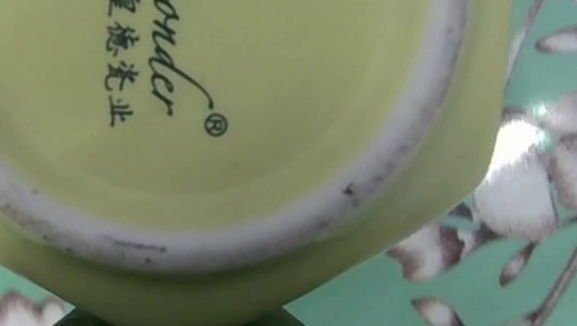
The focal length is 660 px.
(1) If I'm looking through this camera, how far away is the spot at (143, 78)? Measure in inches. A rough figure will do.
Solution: It's about 3 inches away.
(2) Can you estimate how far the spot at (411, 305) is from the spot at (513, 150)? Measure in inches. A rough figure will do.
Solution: ~2 inches
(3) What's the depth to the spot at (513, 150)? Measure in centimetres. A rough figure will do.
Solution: The depth is 17 centimetres.
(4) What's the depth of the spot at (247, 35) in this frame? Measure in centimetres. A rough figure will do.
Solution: Its depth is about 7 centimetres.
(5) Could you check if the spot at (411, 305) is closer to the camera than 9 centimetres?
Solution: no
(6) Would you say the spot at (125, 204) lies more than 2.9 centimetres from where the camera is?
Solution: yes
